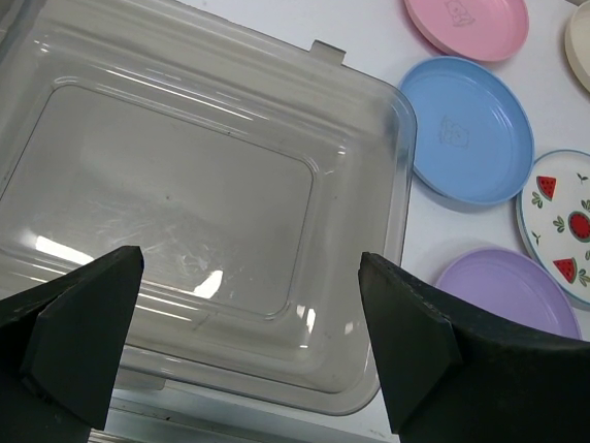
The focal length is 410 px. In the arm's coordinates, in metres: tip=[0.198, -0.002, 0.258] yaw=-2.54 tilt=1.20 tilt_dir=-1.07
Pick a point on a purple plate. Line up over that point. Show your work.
Purple plate: pixel (496, 279)
Where the gripper would land: (191, 307)
Error right in the image ≈ 0.351 m
Error up in the image ≈ 0.041 m
Image right, in the arm's axes = (cos(yaw), sin(yaw)) = (cos(-2.54), sin(-2.54)) = (-0.824, -0.566)
Image up, in the arm's axes = (-sin(yaw), cos(yaw)) = (0.566, -0.824)
Move = error right × image right + error up × image up = 0.351 × (-0.824, -0.566) + 0.041 × (0.566, -0.824) = (-0.266, -0.232) m
Target = tip + move = (0.198, -0.002) + (-0.266, -0.232) = (-0.068, -0.234) m
Distance to move = √((-0.266)² + (-0.232)²) = 0.353 m
Lined up to begin with (within 0.02 m)? 0.353 ≥ 0.02, so no
